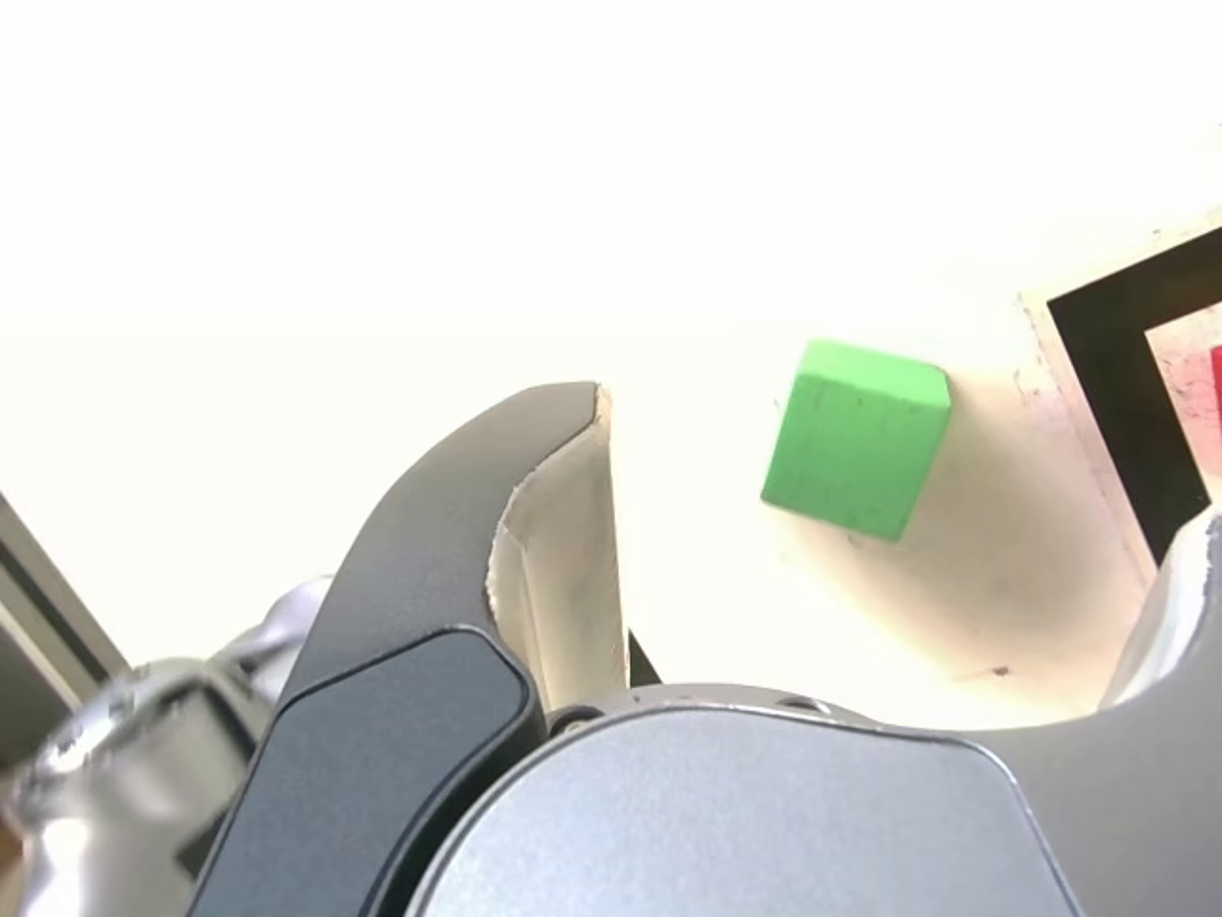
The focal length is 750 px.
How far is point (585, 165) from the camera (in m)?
0.230
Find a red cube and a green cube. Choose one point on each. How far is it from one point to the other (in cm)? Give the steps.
Red cube: at (1217, 405), depth: about 19.9 cm
Green cube: at (856, 438), depth: about 19.3 cm
Difference in the image plane: about 10.0 cm
Depth difference = 19.9 - 19.3 = 0.6 cm
Distance = sqrt(difference in the image plane^2 + depth difference^2) = sqrt(10.0^2 + 0.6^2) = 10.0 cm
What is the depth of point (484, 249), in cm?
25.1
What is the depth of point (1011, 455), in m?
0.221
